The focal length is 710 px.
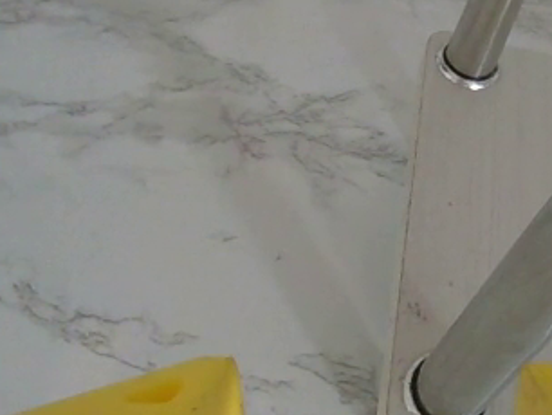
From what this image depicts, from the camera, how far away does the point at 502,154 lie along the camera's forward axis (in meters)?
0.298

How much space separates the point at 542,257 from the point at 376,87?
25.4 cm

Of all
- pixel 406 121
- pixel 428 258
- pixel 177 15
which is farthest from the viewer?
pixel 177 15

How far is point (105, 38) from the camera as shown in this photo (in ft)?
1.310

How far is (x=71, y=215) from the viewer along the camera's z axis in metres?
0.339

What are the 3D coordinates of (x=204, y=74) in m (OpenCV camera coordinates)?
(-0.038, -0.073, 0.392)

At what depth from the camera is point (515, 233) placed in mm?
277

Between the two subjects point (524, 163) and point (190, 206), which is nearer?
point (524, 163)

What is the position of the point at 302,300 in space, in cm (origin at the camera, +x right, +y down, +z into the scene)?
(1.3, 4.2, 32.6)

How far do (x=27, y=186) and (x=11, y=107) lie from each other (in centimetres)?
4.9

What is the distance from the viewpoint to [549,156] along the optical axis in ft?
0.984

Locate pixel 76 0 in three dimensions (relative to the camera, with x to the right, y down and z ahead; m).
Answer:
(-0.111, -0.117, 0.412)

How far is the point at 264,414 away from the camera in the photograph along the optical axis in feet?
0.975

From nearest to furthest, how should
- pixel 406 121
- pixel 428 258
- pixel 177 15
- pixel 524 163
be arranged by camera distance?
pixel 428 258
pixel 524 163
pixel 406 121
pixel 177 15

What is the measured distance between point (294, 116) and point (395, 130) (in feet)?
0.184

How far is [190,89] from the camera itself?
386 mm

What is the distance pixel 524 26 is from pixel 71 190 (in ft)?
0.967

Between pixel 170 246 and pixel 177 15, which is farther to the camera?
pixel 177 15

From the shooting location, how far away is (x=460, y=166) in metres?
0.291

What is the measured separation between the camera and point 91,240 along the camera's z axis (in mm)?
333

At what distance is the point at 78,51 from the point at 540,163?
0.816 ft

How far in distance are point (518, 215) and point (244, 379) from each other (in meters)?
0.134

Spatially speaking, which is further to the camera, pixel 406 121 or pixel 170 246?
pixel 406 121
